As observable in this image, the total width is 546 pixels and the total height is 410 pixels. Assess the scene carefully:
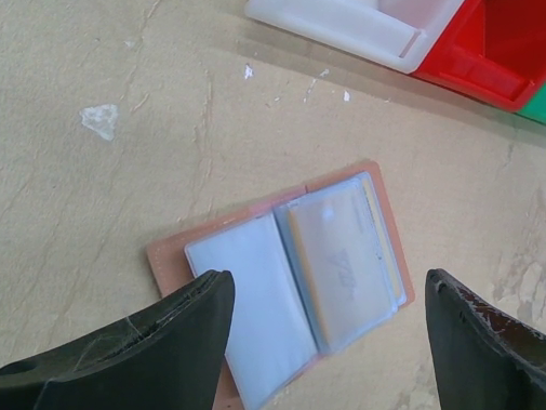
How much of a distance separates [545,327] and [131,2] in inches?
16.68

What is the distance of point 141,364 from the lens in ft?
0.28

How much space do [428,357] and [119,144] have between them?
0.829ft

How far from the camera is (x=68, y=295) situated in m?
0.23

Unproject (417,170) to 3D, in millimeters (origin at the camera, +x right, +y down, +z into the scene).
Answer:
(108, -26, 334)

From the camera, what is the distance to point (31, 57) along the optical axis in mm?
226

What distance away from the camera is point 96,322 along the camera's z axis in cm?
23.2

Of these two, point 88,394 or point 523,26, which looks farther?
point 523,26

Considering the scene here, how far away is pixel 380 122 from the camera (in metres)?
0.32

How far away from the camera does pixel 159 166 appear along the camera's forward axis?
9.80 inches

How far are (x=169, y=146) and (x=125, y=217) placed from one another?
1.65 inches

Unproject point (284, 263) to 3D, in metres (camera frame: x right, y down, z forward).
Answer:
(0.008, 0.033, 0.269)

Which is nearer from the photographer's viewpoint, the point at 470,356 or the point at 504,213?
the point at 470,356

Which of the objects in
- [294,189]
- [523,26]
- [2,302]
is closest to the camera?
[2,302]

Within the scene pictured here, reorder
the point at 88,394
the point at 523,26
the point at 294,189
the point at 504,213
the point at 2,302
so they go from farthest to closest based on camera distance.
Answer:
the point at 504,213, the point at 523,26, the point at 294,189, the point at 2,302, the point at 88,394

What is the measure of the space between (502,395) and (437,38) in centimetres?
25.8

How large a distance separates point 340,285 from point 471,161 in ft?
0.56

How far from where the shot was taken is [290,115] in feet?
0.94

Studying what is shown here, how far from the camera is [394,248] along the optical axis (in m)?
0.31

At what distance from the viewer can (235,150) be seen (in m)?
0.27

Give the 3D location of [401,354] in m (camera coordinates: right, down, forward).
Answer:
(0.091, 0.105, 0.317)

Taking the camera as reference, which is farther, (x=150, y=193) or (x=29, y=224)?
(x=150, y=193)

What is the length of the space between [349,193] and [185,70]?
4.62 inches
